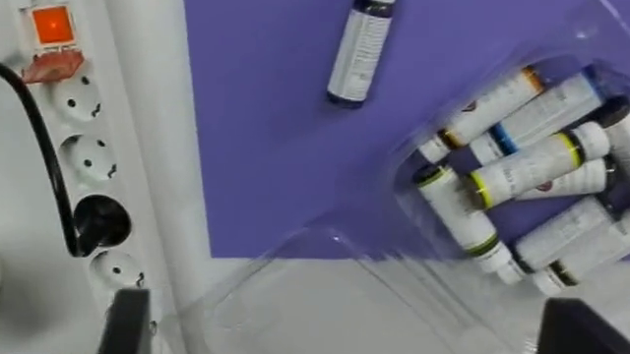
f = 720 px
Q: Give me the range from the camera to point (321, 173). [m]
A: 0.489 m or so.
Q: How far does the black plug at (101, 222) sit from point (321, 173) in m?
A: Somewhere around 0.149 m.
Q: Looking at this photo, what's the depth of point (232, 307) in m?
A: It's about 0.536 m away.
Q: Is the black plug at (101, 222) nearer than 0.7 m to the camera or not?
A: Yes.
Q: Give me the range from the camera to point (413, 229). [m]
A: Somewhere near 0.503 m.
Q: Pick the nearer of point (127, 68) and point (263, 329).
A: It looks like point (127, 68) is nearer.
